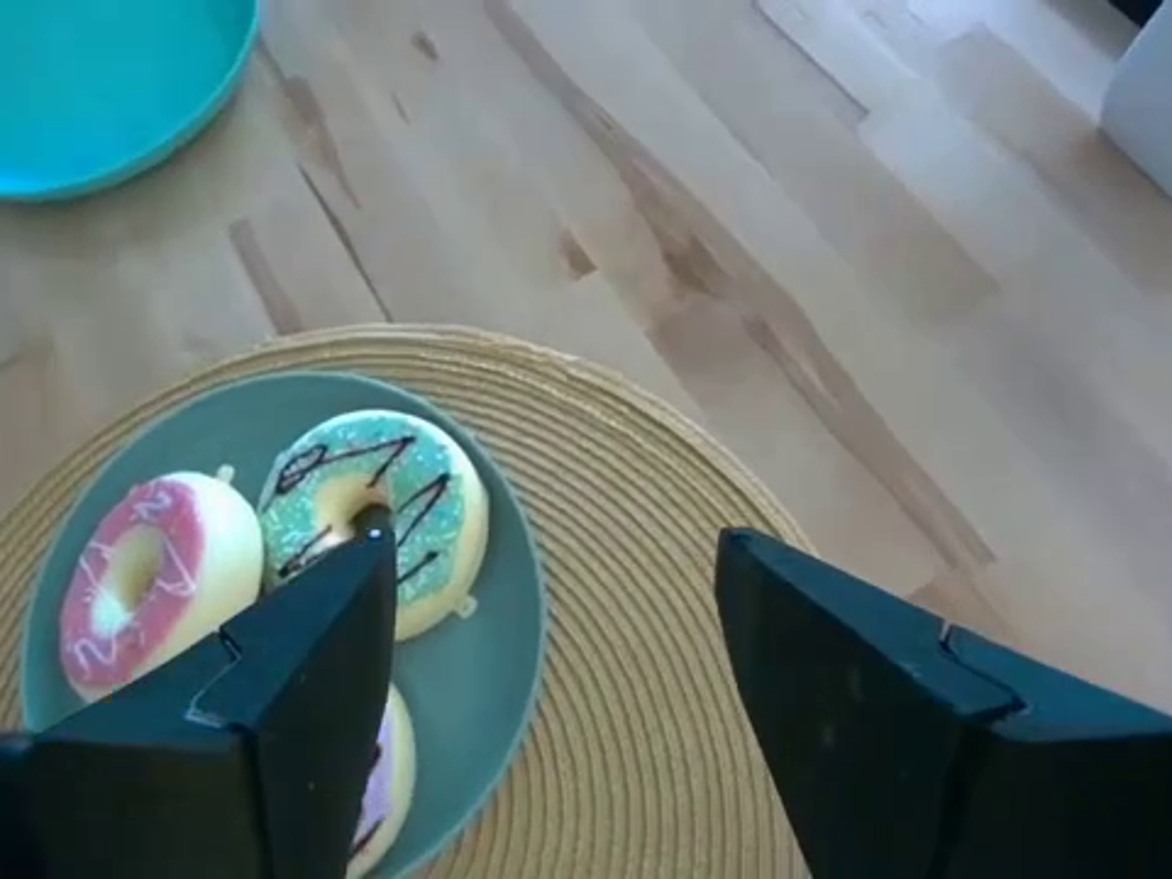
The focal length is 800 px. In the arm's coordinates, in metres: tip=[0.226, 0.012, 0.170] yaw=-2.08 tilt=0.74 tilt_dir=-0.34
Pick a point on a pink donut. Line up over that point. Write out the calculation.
Pink donut: at (169, 570)
Going straight down, the gripper lands at: (606, 678)
Offset right in the picture ≈ -0.132 m
Offset up in the picture ≈ 0.028 m
Picture right, in the arm's axes = (cos(yaw), sin(yaw)) = (cos(-2.08), sin(-2.08)) = (-0.487, -0.873)
Picture up, in the arm's axes = (-sin(yaw), cos(yaw)) = (0.873, -0.487)
Move = offset right * picture right + offset up * picture up = -0.132 * (-0.487, -0.873) + 0.028 * (0.873, -0.487) = (0.089, 0.102) m
Goal = tip + move = (0.226, 0.012) + (0.089, 0.102) = (0.315, 0.114) m
Length of the move = sqrt(0.089^2 + 0.102^2) = 0.135 m
Already lined up (within 0.02 m)? 0.135 >= 0.02, so no
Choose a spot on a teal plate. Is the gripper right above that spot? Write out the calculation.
Teal plate: at (467, 670)
Going straight down, the gripper lands at: (606, 678)
Offset right in the picture ≈ -0.046 m
Offset up in the picture ≈ 0.002 m
Picture right, in the arm's axes = (cos(yaw), sin(yaw)) = (cos(-2.08), sin(-2.08)) = (-0.487, -0.873)
Picture up, in the arm's axes = (-sin(yaw), cos(yaw)) = (0.873, -0.487)
Move = offset right * picture right + offset up * picture up = -0.046 * (-0.487, -0.873) + 0.002 * (0.873, -0.487) = (0.024, 0.039) m
Goal = tip + move = (0.226, 0.012) + (0.024, 0.039) = (0.250, 0.051) m
Length of the move = sqrt(0.024^2 + 0.039^2) = 0.046 m
Lined up (within 0.02 m)? 0.046 >= 0.02, so no
